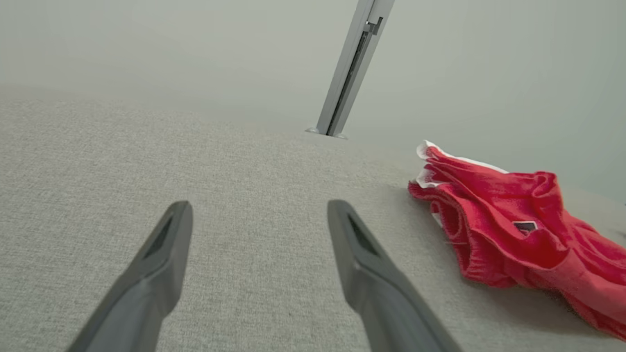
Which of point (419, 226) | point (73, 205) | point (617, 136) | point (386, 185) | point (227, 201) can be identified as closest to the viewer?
point (73, 205)

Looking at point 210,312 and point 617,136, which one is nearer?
point 210,312

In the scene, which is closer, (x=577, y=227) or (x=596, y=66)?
(x=577, y=227)

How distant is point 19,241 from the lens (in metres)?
0.183

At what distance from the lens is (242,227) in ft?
0.826

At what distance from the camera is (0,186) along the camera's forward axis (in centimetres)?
21.6

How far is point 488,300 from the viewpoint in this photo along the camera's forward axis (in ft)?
0.880

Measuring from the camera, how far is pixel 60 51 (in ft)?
2.127

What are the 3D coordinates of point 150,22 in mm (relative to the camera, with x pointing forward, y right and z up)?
(653, -324, 309)

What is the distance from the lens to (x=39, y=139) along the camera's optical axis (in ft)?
0.907

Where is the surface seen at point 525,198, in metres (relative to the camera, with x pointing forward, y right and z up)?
(0.294, 0.169, -0.019)

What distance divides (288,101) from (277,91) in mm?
35

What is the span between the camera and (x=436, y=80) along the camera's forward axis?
82.5 centimetres

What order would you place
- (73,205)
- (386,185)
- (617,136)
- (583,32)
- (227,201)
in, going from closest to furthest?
(73,205) → (227,201) → (386,185) → (583,32) → (617,136)

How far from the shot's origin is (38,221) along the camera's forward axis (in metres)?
0.199

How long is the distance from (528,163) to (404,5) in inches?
22.23

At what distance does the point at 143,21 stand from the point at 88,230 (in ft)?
1.952

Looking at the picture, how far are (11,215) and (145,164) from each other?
0.358ft

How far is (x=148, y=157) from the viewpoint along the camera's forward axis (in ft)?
0.970

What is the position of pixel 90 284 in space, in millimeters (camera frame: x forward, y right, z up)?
(176, -126, -62)

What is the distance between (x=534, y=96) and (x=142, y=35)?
0.908 meters

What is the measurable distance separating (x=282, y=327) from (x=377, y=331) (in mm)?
138

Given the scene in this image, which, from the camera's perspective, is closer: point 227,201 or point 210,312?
point 210,312
